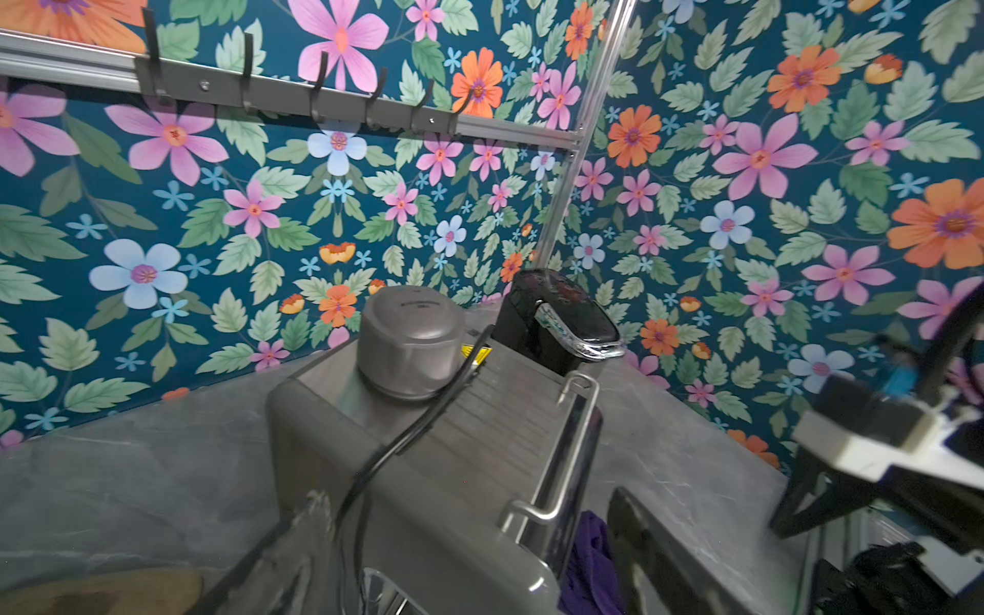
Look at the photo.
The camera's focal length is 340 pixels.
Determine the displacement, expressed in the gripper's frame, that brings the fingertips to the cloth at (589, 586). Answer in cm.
12 centimeters to the right, 33 centimeters down, 14 centimeters forward
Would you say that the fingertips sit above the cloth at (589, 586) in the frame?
yes
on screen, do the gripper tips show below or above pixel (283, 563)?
above
